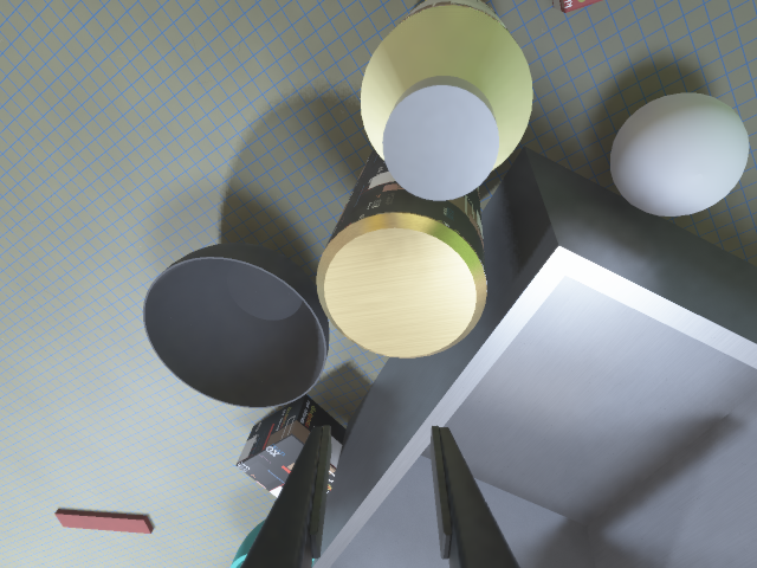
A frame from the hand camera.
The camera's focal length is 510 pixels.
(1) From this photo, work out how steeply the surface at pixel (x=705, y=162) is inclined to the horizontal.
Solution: 11°.
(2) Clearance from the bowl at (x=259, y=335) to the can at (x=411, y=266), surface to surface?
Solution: 4 cm.
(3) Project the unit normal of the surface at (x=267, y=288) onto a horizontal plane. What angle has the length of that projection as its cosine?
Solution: 90°.
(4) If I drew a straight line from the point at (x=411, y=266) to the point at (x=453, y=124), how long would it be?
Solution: 7 cm.
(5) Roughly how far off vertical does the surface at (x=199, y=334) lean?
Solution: 27°.
